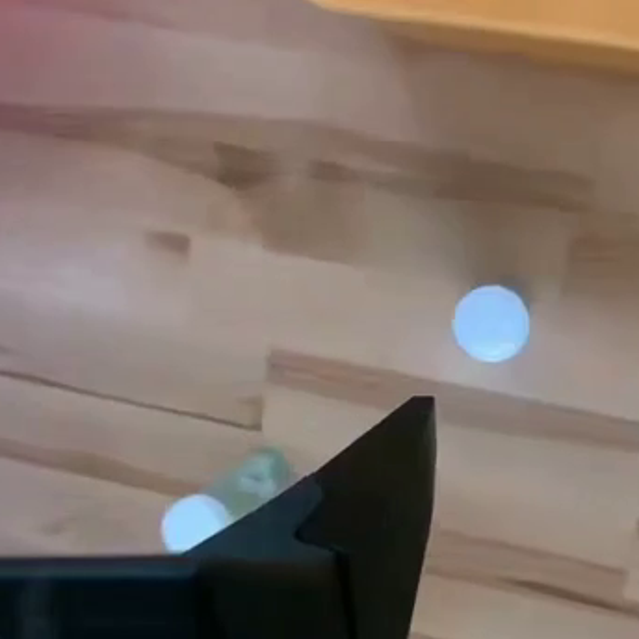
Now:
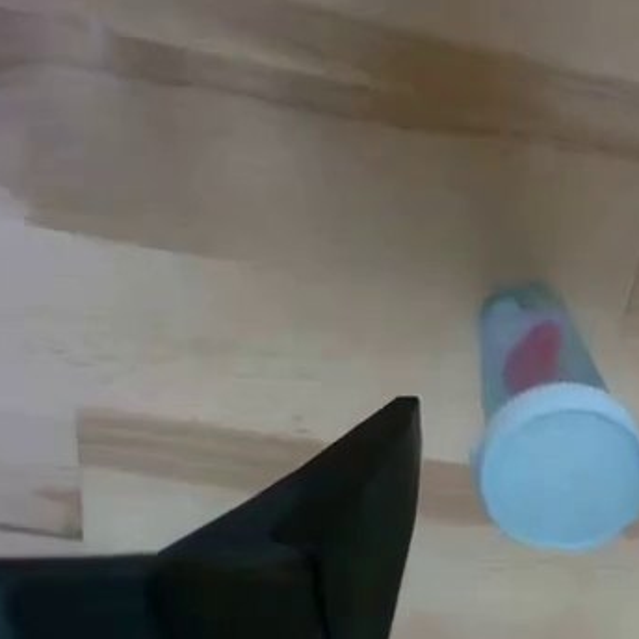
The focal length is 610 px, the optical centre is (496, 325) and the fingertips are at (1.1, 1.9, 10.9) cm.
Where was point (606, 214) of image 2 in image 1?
[546, 238]
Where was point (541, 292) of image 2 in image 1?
[513, 281]
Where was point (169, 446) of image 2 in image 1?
[315, 373]
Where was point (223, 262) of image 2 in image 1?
[357, 268]
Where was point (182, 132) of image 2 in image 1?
[343, 203]
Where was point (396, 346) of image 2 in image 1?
[438, 313]
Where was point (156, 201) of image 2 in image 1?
[327, 237]
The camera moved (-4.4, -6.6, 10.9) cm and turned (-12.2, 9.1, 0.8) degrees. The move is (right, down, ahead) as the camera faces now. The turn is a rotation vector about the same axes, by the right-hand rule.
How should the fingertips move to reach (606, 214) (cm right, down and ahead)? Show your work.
In image 1: (546, 238)
Lens distortion: small
Corrected for the turn = (546, 238) rotated by (12.2, -9.1, -0.8) degrees = (446, 99)
Disparity in x = 446 - 606 = -160 px
Pixels from centre = 446 - 496 = -50 px
Depth = (focal length · move right - pixels from centre · move ahead) / disparity = (610 · (-4.4) - (-50) · 10.9) / (-160) = (-2684 - (-545)) / (-160) = -2139 / (-160) = 13.4 cm
Right of the camera = (x - centre x) · depth / focal length = (606 - 496) · 13.4 / 610 = 2.4 cm
Down from the camera = (y - centre y) · depth / focal length = (214 - 325) · 13.4 / 610 = -2.4 cm
From the fingertips = (right, down, depth) - fingertips = (2.4, -2.4, 13.4) - (1.1, 1.9, 10.9) = (1.3, -4.3, 2.5) cm
Between the fingers? no
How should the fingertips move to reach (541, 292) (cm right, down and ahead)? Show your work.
In image 1: (513, 281)
Lens distortion: small
Corrected for the turn = (513, 281) rotated by (12.2, -9.1, -0.8) degrees = (412, 146)
Disparity in y = 146 - 292 = -146 px
Pixels from centre = 146 - 325 = -179 px
Depth = (focal length · move down - pixels from centre · move ahead) / disparity = (610 · (-6.6) - (-179) · 10.9) / (-146) = (-4026 - (-1951.1)) / (-146) = -2074.9 / (-146) = 14.2 cm
Right of the camera = (x - centre x) · depth / focal length = (541 - 496) · 14.2 / 610 = 1.0 cm
Down from the camera = (y - centre y) · depth / focal length = (292 - 325) · 14.2 / 610 = -0.8 cm
From the fingertips = (right, down, depth) - fingertips = (1.0, -0.8, 14.2) - (1.1, 1.9, 10.9) = (-0.1, -2.7, 3.3) cm
Between the fingers? no
